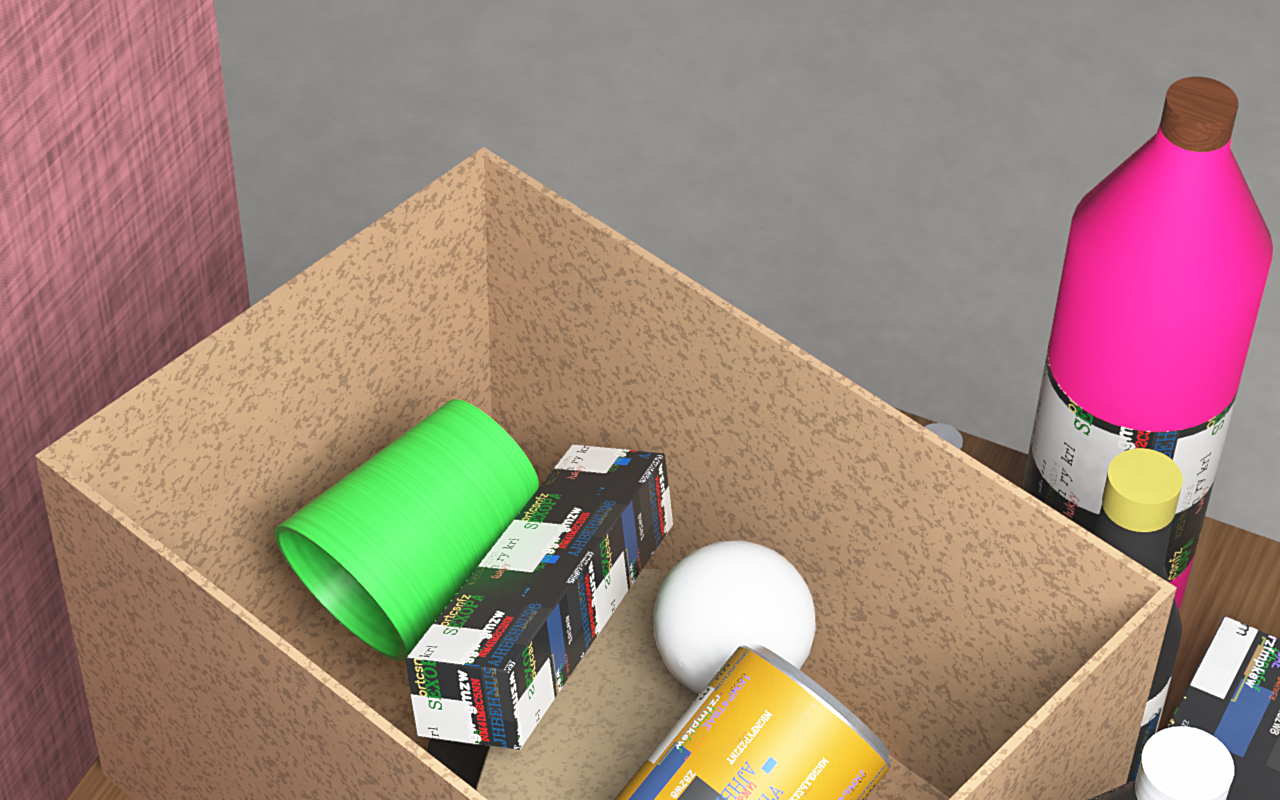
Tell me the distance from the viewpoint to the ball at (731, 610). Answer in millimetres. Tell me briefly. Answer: Maybe 1081 mm.
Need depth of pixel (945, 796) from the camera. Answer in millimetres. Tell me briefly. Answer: It's 1255 mm away.
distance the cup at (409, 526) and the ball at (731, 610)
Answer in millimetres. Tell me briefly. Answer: About 151 mm apart.
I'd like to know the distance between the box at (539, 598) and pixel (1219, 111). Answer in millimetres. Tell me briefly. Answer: They're about 346 mm apart.
